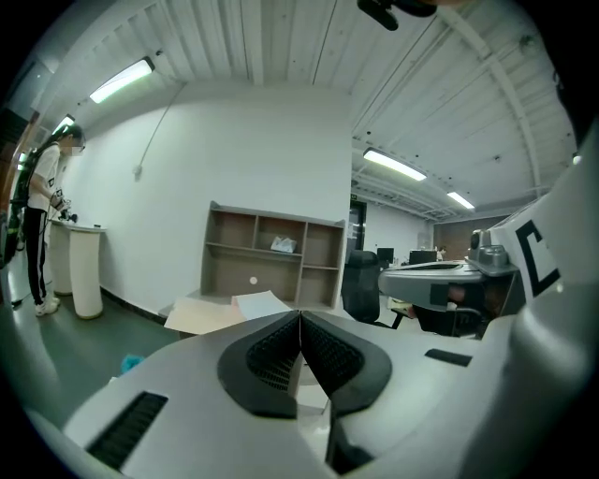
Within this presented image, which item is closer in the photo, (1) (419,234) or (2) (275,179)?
(2) (275,179)

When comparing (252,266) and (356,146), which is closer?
(252,266)

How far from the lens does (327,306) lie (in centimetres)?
91.7

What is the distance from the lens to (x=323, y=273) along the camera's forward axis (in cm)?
100.6

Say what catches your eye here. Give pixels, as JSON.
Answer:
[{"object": "person", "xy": [36, 234]}]

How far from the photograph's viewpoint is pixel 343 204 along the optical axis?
3.429ft

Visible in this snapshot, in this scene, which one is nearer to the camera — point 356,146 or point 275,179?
point 275,179

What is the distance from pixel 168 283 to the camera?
0.85 meters

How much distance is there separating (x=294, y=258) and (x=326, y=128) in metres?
1.17

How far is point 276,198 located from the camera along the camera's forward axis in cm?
98.1

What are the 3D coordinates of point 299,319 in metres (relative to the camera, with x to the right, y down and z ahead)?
(0.001, 0.062, 0.104)

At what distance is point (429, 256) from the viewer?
1.74 meters

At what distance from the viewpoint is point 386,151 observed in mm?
1961

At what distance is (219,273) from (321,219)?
825 mm

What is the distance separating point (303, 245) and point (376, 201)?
143.63 inches

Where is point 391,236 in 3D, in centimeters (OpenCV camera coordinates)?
(276.6, -14.6, 377.4)

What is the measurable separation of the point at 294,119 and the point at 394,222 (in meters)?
4.09

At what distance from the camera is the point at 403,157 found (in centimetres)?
200.2
